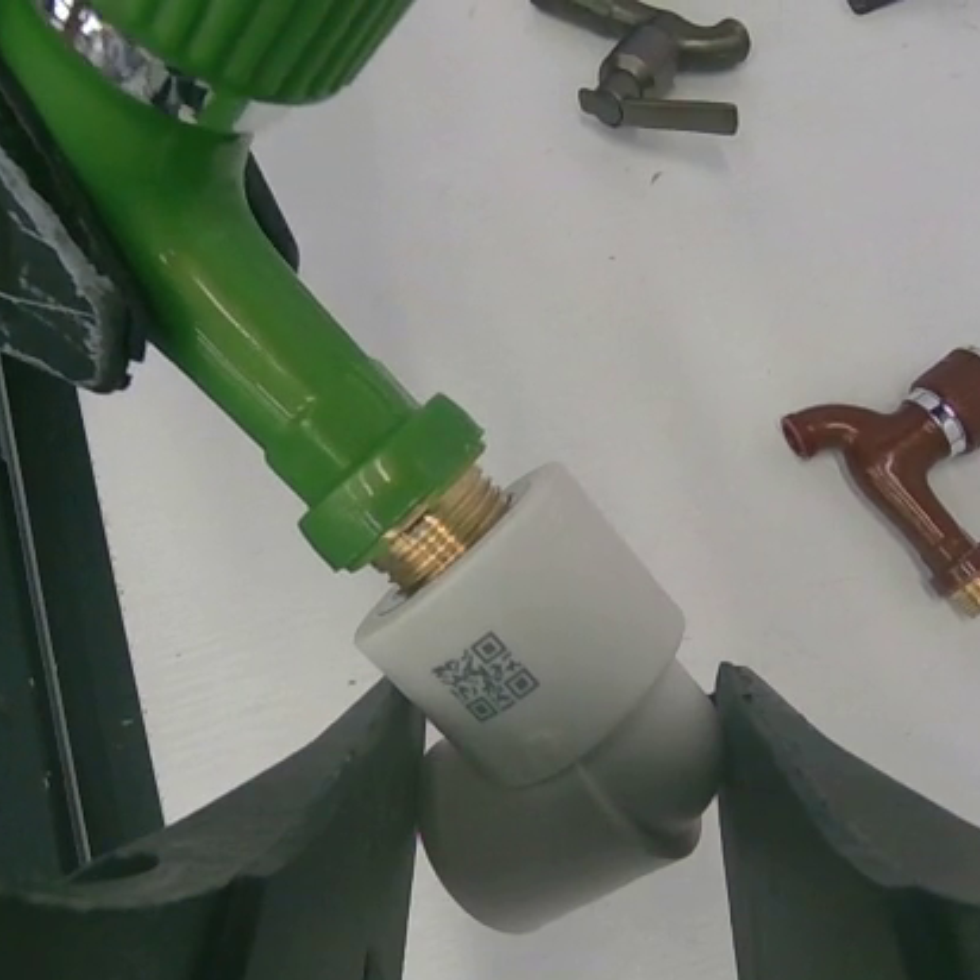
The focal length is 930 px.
### Would you mind estimating how wide the white elbow fitting is?
1.6 inches

### Depth to the bright green plastic faucet at (141, 89), please.
3.7 inches

### Tell me how far into the scene the white elbow fitting sits, measured from the camera.
4.8 inches

